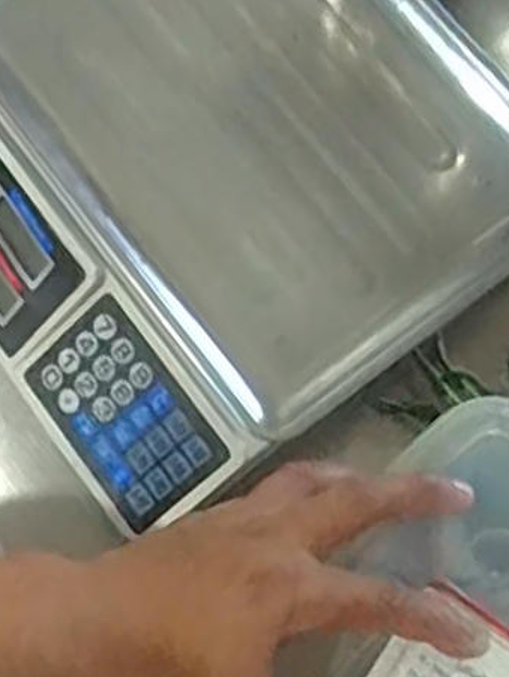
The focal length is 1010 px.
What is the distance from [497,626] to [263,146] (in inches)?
11.60

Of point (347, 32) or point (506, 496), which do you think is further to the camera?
point (347, 32)

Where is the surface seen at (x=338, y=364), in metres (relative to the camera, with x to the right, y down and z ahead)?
(0.043, 0.013, 0.525)

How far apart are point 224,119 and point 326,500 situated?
26.0 centimetres

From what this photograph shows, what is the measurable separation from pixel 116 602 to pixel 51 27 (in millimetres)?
349

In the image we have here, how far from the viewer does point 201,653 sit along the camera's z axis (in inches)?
15.17

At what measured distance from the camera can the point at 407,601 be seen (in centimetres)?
40.9

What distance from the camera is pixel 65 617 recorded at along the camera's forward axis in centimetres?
38.3

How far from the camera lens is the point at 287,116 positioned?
590mm

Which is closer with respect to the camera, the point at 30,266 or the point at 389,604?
the point at 389,604

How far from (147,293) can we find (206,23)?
17.0 centimetres

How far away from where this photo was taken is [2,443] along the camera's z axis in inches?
24.46

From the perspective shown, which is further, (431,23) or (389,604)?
(431,23)

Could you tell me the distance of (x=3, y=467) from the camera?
2.029 feet

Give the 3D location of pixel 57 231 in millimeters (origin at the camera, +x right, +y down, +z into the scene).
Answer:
(-114, -62, 578)

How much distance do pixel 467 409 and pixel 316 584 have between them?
0.394 ft

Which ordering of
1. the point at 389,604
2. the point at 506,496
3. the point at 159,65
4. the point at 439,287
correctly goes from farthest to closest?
the point at 159,65 → the point at 439,287 → the point at 506,496 → the point at 389,604

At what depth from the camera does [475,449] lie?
0.464 m

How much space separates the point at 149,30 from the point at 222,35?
4.4cm

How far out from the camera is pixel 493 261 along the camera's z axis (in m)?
0.543

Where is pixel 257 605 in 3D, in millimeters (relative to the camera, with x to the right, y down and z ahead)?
(1, 102, 389)

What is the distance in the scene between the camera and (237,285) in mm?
557

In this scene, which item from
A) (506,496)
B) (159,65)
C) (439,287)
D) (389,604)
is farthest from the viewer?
(159,65)
